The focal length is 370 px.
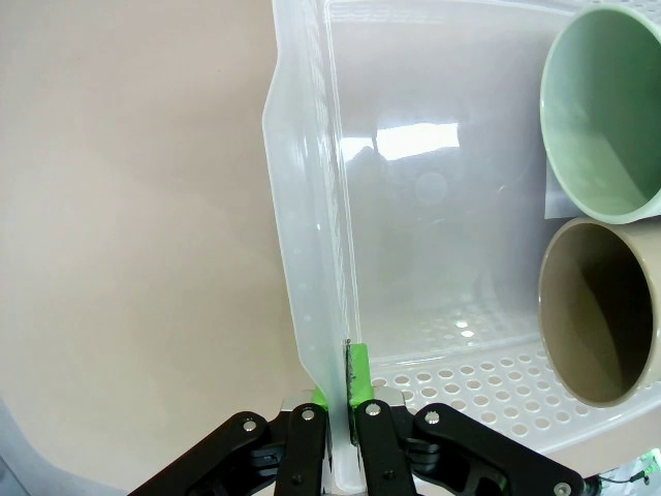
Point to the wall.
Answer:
(311,207)

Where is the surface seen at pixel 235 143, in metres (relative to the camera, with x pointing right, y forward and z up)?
(-0.050, 0.187, 0.058)

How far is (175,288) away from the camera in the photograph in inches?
8.70

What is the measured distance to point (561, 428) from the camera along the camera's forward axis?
149 millimetres

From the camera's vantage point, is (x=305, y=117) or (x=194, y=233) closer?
(x=305, y=117)

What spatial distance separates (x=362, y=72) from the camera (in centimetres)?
16.8

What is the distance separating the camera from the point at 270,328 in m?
0.223

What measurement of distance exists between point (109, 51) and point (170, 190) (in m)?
0.095

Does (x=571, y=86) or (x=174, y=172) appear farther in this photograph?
(x=174, y=172)

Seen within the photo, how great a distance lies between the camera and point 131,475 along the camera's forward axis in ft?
1.014

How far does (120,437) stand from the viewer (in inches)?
11.25

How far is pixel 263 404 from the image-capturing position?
9.72 inches

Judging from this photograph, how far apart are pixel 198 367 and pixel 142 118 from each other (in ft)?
0.545

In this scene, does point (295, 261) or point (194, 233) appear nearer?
point (295, 261)

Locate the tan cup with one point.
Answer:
[604, 311]

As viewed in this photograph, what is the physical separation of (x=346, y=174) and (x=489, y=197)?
77mm

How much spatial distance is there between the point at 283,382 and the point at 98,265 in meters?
0.149

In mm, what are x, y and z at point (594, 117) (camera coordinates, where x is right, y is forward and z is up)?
(132, 145, 68)

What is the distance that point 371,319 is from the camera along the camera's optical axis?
0.210m

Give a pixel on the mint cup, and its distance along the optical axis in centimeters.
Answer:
(604,115), 14.4 centimeters
